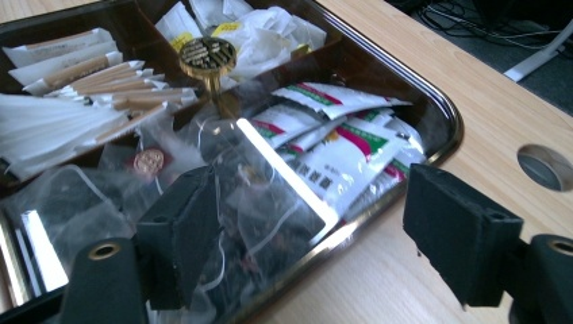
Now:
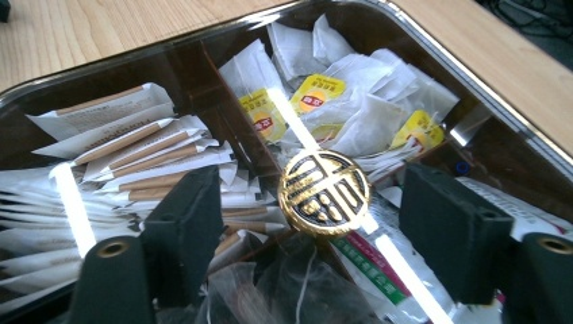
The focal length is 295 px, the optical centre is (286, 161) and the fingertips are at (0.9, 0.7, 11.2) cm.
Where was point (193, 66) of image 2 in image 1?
[132, 22]
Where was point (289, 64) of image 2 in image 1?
[204, 17]
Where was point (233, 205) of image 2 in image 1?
[157, 91]
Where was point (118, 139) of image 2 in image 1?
[76, 67]
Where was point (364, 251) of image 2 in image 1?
[261, 125]
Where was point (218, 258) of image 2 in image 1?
[148, 116]
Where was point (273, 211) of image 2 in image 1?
[186, 91]
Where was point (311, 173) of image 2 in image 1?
[200, 49]
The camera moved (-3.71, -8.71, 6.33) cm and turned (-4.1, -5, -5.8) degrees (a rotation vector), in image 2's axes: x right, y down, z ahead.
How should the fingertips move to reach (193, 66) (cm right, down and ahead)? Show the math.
Match in image 1: (132, 22)
Lens distortion: small
With the camera's turn undone = (132, 22) rotated by (4.1, 5, 5.8) degrees = (174, -12)
Parallax in y = -12 - 66 = -78 px
Pixels from centre = -12 - 161 = -173 px
Depth = (focal length * move down - pixels from centre * move ahead) / parallax = (295 * (-8.71) - (-173) * 6.33) / (-78) = (-2569.45 - (-1095.09)) / (-78) = -1474.36 / (-78) = 18.9 cm
Right of the camera = (x - centre x) * depth / focal length = (193 - 286) * 18.9 / 295 = -6.0 cm
Down from the camera = (y - centre y) * depth / focal length = (66 - 161) * 18.9 / 295 = -6.1 cm
Offset = (right, down, depth) - fingertips = (-6.0, -6.1, 18.9) - (0.9, 0.7, 11.2) = (-6.9, -6.8, 7.7) cm
Between the fingers? no
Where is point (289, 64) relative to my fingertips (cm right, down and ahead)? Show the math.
Match in image 1: (204, 17)
Lens distortion: small
With the camera's turn undone = (204, 17) rotated by (4.1, 5, 5.8) degrees = (245, -14)
Parallax in y = -14 - 64 = -78 px
Pixels from centre = -14 - 161 = -175 px
Depth = (focal length * move down - pixels from centre * move ahead) / parallax = (295 * (-8.71) - (-175) * 6.33) / (-78) = (-2569.45 - (-1107.75)) / (-78) = -1461.7 / (-78) = 18.7 cm
Right of the camera = (x - centre x) * depth / focal length = (289 - 286) * 18.7 / 295 = 0.2 cm
Down from the camera = (y - centre y) * depth / focal length = (64 - 161) * 18.7 / 295 = -6.1 cm
Offset = (right, down, depth) - fingertips = (0.2, -6.1, 18.7) - (0.9, 0.7, 11.2) = (-0.7, -6.8, 7.5) cm
Between the fingers? no
